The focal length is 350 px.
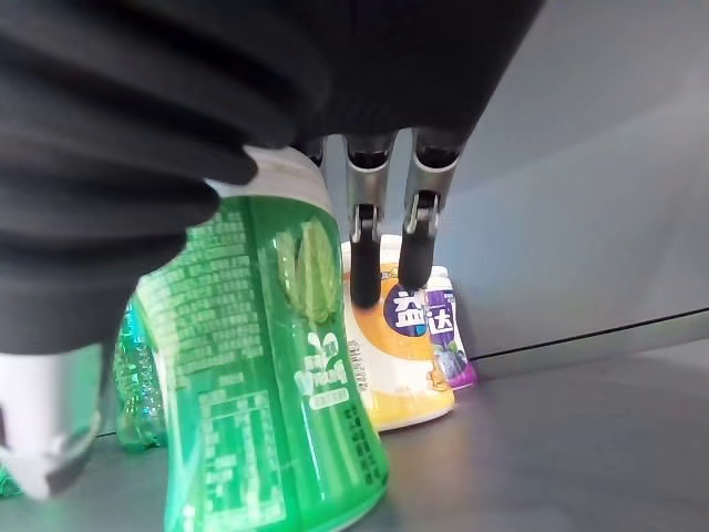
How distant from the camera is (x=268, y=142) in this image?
0.206 ft

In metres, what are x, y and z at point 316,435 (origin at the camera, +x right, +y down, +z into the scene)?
(-0.005, 0.034, 0.078)

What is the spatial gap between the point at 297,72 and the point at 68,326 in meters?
0.057

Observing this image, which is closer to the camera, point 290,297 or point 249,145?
point 249,145

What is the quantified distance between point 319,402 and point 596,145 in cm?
27.8

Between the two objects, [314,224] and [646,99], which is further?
[646,99]

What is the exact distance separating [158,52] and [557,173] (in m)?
0.287

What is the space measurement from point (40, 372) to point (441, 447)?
0.409 feet

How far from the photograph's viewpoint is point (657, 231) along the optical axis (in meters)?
0.234

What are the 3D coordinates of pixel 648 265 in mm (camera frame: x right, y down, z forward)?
(210, -12, 237)

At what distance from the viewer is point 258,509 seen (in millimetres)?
72

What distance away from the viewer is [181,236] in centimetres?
6.3

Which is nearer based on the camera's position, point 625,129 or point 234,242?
point 234,242

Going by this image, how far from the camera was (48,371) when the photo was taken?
0.207 feet

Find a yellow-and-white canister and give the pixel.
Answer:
(392, 345)

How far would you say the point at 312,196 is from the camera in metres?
0.095

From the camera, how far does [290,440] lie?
0.251 feet

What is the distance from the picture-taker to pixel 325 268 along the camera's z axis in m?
0.089
